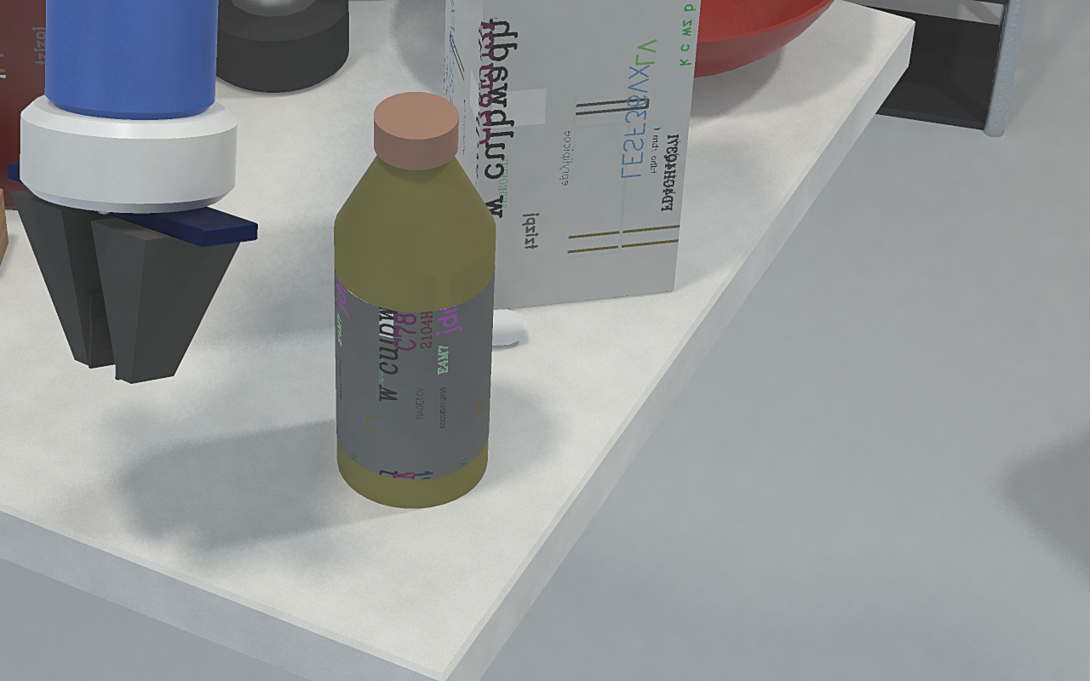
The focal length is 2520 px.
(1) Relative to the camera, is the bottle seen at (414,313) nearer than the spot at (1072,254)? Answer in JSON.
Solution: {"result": true}
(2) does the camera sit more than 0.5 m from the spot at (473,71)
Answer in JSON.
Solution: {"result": true}
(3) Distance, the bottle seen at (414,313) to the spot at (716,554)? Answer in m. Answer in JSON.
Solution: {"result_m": 1.32}
